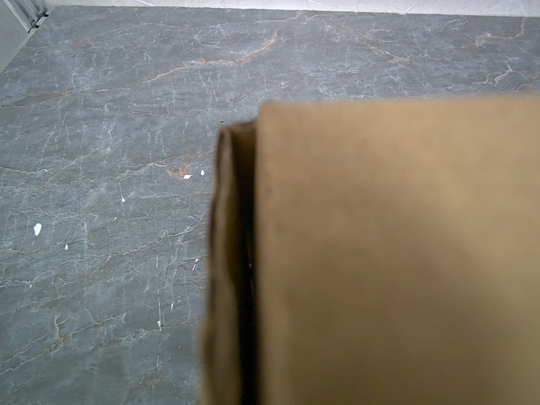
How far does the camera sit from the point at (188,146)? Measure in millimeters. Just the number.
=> 219
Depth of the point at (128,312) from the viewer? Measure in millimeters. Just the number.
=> 160
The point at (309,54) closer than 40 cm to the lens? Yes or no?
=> yes
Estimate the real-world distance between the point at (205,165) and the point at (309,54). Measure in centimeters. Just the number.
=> 19.0
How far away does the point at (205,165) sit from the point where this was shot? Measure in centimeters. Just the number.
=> 21.1
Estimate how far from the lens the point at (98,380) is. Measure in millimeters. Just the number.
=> 144
